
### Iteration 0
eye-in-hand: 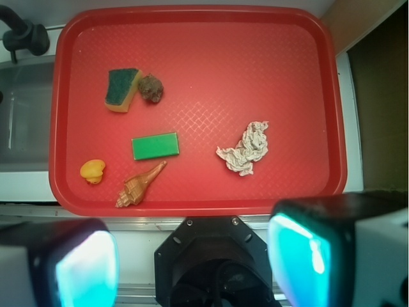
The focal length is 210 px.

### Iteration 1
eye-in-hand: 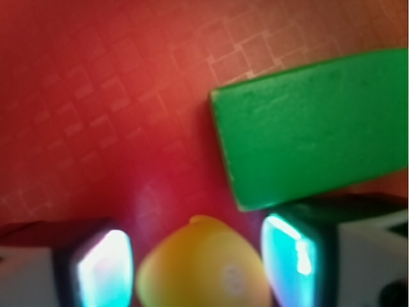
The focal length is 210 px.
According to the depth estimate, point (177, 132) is 6.4 cm from the camera.
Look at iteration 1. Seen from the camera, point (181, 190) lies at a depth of 6.6 cm.
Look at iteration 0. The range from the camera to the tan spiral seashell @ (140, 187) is 26.0 cm.
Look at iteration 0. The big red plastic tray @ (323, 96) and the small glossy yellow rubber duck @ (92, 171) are 33.5 cm apart.
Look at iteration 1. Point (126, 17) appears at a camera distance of 6.1 cm.
